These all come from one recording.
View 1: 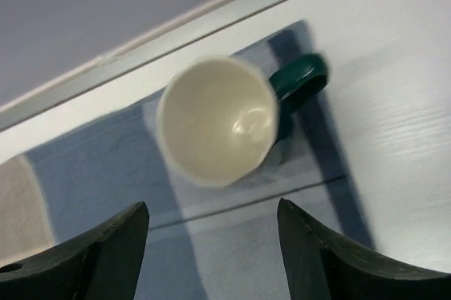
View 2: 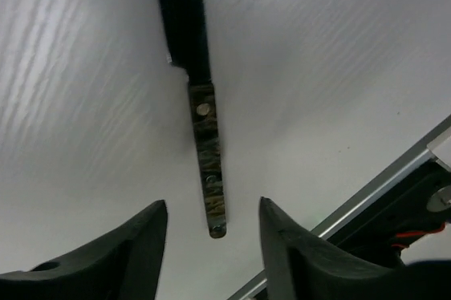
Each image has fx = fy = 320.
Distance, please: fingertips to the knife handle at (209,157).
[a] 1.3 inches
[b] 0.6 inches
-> a
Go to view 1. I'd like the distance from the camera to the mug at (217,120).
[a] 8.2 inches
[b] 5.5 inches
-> a
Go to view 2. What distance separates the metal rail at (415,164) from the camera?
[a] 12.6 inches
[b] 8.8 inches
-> b
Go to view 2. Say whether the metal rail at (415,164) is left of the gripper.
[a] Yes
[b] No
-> b
